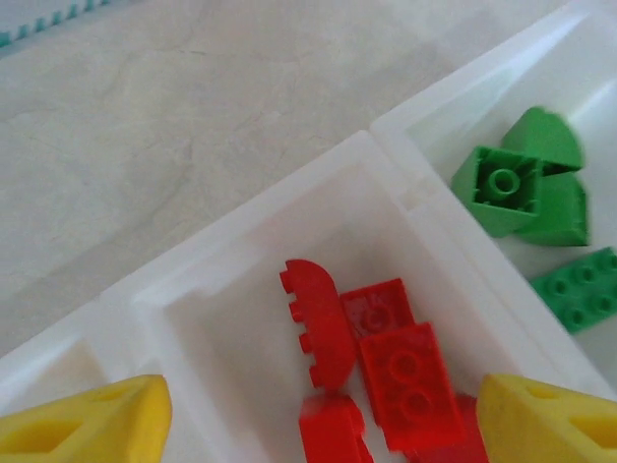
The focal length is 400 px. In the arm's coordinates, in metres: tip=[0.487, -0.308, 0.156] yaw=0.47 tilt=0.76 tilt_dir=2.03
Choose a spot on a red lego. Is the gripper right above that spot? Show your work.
Red lego: at (340, 460)
Spot straight below the gripper: (318, 383)
Error right in the picture ≈ 0.007 m
Error up in the picture ≈ -0.026 m
Picture right, in the arm's axes = (cos(yaw), sin(yaw)) = (cos(0.47), sin(0.47)) = (0.892, 0.453)
Picture up, in the arm's axes = (-sin(yaw), cos(yaw)) = (-0.453, 0.892)
Move = error right · picture right + error up · picture up = 0.007 · (0.892, 0.453) + (-0.026) · (-0.453, 0.892) = (0.018, -0.020) m
Goal = tip + move = (0.487, -0.308) + (0.018, -0.020) = (0.505, -0.328) m
Distance to move = √(0.018² + (-0.020)²) = 0.027 m
Lined up (within 0.02 m)? 0.027 ≥ 0.02, so no
